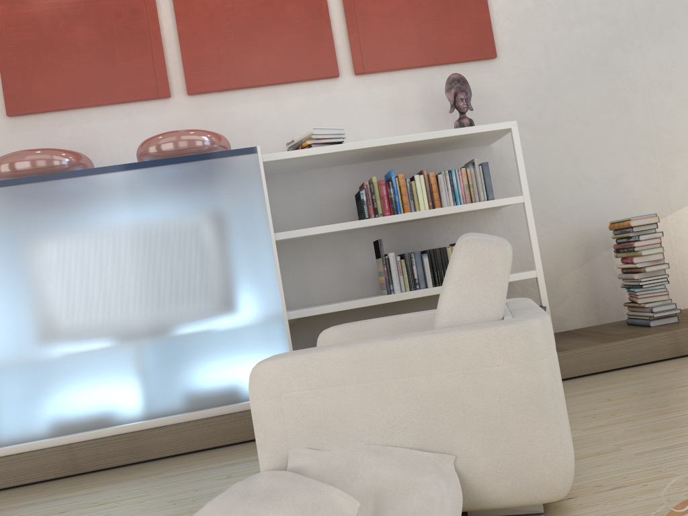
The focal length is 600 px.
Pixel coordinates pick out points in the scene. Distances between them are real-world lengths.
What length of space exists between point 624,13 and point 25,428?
184 inches

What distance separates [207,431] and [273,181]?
64.9 inches

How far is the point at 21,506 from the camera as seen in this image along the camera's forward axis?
8.75 feet

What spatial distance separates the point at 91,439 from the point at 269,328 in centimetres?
106

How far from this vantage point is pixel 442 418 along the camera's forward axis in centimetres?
168

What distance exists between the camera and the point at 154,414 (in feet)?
10.2

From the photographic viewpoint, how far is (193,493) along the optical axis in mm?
2454

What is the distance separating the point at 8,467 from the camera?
2981 millimetres

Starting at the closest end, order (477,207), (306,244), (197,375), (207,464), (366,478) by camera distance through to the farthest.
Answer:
(366,478) < (207,464) < (197,375) < (477,207) < (306,244)

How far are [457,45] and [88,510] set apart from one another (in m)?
3.50

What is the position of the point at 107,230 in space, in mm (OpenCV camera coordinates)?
(-1240, -143, 3127)

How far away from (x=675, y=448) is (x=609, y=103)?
2881 millimetres

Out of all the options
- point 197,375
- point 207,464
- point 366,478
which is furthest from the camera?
point 197,375

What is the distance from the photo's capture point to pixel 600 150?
13.8 feet

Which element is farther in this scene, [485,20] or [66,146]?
[485,20]

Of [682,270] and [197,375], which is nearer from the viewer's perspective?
[197,375]

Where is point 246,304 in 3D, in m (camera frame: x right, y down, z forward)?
(-0.52, 0.25, 3.19)

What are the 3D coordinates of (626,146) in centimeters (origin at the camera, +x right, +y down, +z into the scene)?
(201, -80, 424)

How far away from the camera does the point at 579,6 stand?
4250 millimetres

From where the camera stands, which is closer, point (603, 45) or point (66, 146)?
point (66, 146)

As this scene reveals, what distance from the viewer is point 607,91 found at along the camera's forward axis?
4244 mm

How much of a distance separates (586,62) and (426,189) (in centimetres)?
165

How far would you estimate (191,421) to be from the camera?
10.2 feet
